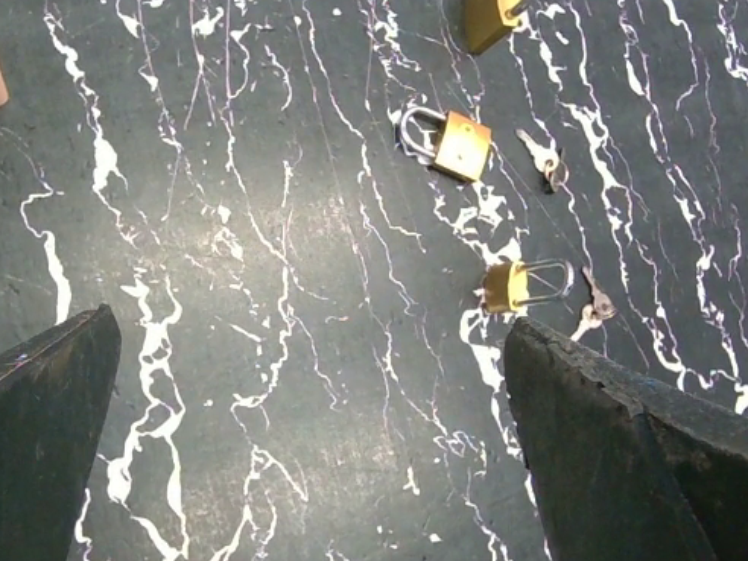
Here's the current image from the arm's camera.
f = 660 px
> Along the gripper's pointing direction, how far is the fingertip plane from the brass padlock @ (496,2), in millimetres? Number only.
288
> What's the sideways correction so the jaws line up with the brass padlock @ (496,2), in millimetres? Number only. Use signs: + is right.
+111
